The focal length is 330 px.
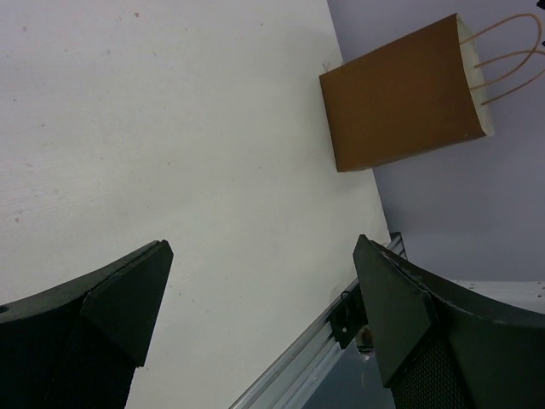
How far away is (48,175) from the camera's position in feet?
0.962

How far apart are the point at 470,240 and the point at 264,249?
547 millimetres

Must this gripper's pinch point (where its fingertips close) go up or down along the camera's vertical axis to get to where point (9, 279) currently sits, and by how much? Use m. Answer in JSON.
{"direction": "down", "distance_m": 0.033}

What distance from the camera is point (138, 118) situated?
1.205 ft

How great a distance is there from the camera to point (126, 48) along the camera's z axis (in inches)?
14.49

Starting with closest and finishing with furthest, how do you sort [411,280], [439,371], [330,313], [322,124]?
[439,371]
[411,280]
[330,313]
[322,124]

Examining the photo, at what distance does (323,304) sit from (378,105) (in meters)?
0.376

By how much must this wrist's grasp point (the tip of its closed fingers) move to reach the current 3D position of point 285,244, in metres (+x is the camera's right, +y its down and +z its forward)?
(0.020, 0.034, 0.384)

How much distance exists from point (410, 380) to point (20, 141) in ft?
1.103

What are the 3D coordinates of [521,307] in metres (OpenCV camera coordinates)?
(0.336, 0.138, 0.453)

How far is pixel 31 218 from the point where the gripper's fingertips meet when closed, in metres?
0.241

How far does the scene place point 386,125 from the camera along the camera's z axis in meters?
0.608

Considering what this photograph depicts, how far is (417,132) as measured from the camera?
0.575 meters

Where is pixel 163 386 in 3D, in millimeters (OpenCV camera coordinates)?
(-120, 188, 346)

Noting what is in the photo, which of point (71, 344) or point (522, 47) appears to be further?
point (522, 47)

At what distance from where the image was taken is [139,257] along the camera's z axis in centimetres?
12.6

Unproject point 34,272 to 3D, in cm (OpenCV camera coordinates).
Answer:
(-20.5, 5.5, 27.5)

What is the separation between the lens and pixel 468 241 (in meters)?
0.774

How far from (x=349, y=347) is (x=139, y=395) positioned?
1.357 feet

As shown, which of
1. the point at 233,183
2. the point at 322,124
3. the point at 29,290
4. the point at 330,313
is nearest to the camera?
the point at 29,290

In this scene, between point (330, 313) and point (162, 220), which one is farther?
point (330, 313)

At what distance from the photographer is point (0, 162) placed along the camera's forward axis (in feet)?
0.882

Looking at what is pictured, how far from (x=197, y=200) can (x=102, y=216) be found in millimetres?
116

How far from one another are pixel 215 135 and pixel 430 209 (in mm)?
585

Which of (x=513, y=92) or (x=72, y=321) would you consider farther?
(x=513, y=92)

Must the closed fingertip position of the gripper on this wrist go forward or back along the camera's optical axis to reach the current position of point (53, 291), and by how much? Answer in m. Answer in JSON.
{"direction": "back", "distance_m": 0.057}

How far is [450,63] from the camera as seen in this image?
522mm
